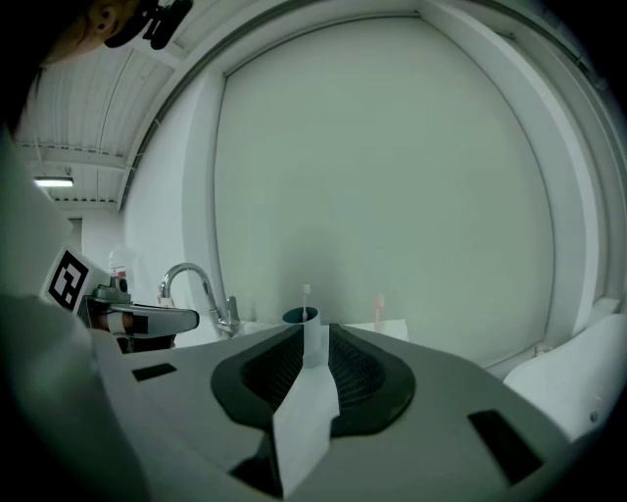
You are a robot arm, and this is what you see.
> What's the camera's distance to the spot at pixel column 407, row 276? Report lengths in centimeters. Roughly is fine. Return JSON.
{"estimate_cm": 40}
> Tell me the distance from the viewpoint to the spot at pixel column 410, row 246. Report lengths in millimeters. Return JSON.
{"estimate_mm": 388}
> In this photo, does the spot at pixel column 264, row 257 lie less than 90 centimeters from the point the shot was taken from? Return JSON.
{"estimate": true}
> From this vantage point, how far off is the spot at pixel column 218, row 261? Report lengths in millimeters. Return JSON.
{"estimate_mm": 654}
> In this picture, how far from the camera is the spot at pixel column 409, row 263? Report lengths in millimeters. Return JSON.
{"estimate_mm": 392}
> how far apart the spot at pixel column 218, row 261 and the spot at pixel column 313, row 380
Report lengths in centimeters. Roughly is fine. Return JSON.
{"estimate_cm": 66}
